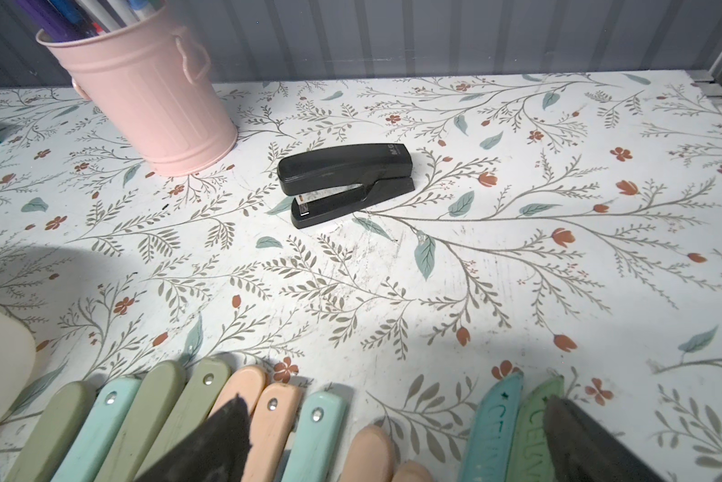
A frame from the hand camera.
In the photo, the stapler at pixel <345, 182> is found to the left of the gripper.
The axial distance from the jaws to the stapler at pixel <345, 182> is 16.5 centimeters.
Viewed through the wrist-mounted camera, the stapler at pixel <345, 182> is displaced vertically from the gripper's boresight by 2.1 centimeters up.
